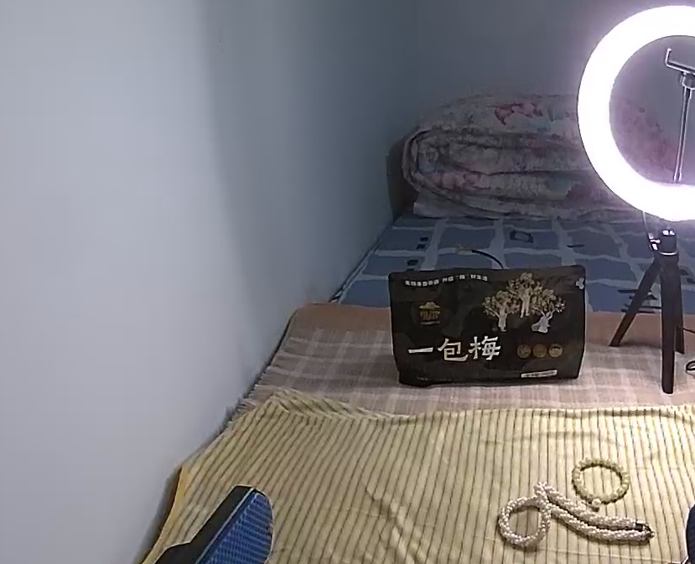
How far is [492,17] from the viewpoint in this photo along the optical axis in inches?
62.74

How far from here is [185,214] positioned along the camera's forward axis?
552 millimetres

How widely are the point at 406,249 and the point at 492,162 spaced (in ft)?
1.159

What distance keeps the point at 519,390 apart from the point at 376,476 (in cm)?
22.2

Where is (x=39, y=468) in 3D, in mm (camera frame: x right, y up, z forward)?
(-253, -131, 339)

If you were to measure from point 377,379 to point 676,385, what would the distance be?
392 millimetres

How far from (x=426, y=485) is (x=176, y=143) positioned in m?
0.437

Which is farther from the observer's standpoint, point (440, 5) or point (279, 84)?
point (440, 5)

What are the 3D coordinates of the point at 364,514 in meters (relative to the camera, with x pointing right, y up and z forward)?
(0.009, -0.213, 0.446)

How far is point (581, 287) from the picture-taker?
573 millimetres

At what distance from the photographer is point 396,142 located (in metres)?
1.461

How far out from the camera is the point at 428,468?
19.30 inches

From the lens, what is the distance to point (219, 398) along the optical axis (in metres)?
0.616

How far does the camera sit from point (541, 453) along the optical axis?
483mm

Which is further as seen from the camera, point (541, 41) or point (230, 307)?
point (541, 41)

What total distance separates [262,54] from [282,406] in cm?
47.7

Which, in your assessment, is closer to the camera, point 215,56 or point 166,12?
point 166,12

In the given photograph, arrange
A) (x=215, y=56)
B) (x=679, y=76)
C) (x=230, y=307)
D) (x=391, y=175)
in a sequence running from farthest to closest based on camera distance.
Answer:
(x=391, y=175), (x=230, y=307), (x=215, y=56), (x=679, y=76)

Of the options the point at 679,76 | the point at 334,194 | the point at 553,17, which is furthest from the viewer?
the point at 553,17

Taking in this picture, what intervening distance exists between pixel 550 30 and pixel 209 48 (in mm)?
1422

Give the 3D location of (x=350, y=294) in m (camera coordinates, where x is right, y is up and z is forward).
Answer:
(0.005, -0.024, 0.996)

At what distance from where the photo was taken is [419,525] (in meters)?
0.425

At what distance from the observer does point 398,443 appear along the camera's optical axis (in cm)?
53.3
